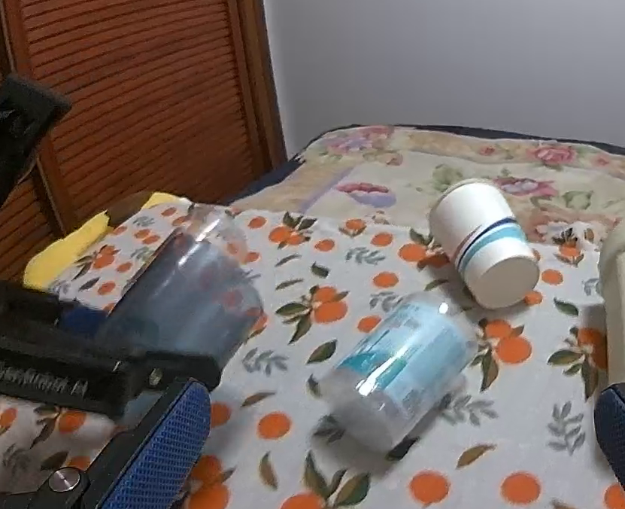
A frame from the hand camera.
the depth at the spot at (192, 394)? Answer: ~0.110 meters.
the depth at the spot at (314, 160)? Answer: ~1.309 meters.
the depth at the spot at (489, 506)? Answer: ~0.201 meters.
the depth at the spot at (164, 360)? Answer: ~0.190 meters.
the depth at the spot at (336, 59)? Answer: ~2.219 meters.
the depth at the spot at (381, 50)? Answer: ~2.088 meters.
